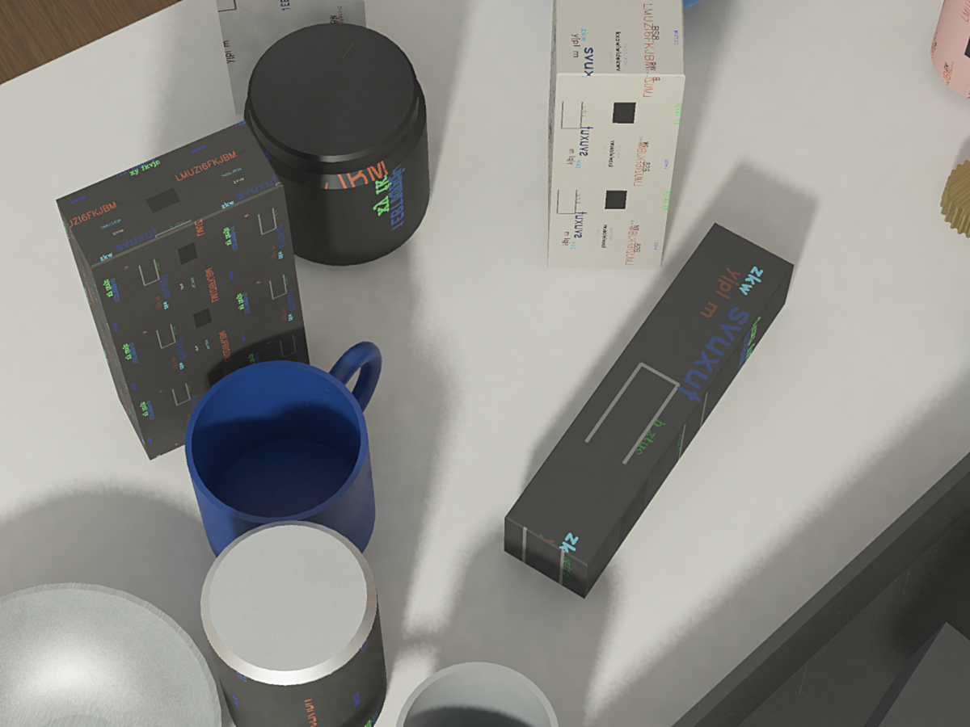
[INFO] distance from camera to the mug at (285,448) (mm): 1066
[INFO] range to the spot at (164,635) (mm): 979
[INFO] estimated 3D distance, the jar at (343,140) to the box at (613,130) (mm): 130
[INFO] depth at the spot at (766,228) (mm): 1131
[INFO] depth of the box at (613,130) (mm): 1011
[INFO] depth gap the spot at (284,101) vs the can at (295,628) (mm): 144
[INFO] the spot at (32,512) observed depth (mm): 1054
[INFO] depth of the jar at (343,140) (mm): 1040
